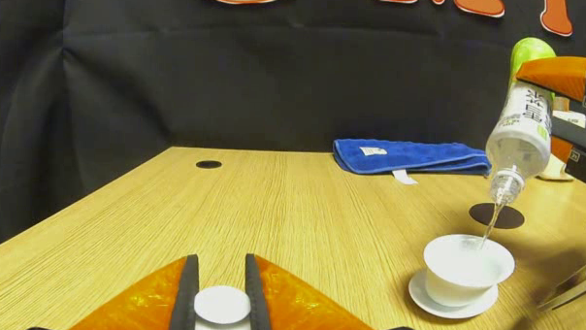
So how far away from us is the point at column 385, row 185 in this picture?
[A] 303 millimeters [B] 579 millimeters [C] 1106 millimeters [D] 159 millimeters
[B] 579 millimeters

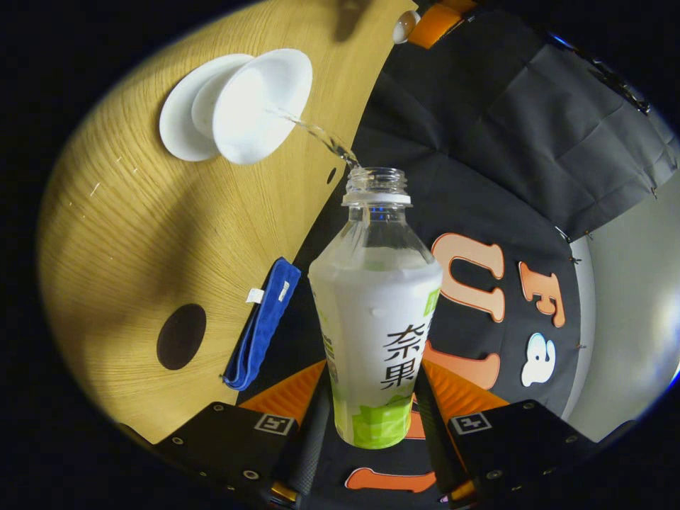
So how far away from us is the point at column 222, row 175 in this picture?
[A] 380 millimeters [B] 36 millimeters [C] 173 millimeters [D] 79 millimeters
[C] 173 millimeters

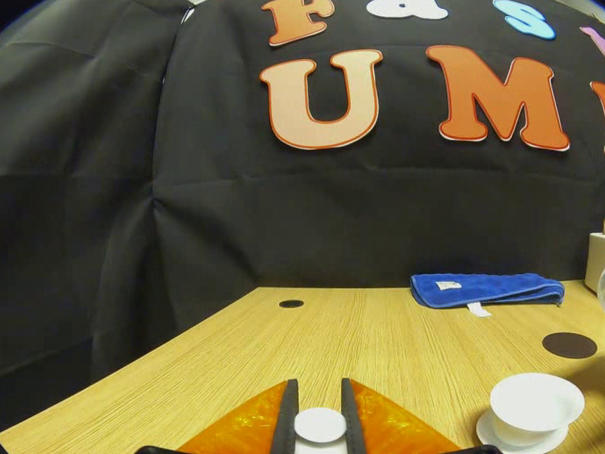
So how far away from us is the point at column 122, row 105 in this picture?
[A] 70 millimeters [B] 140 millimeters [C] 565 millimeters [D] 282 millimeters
[C] 565 millimeters

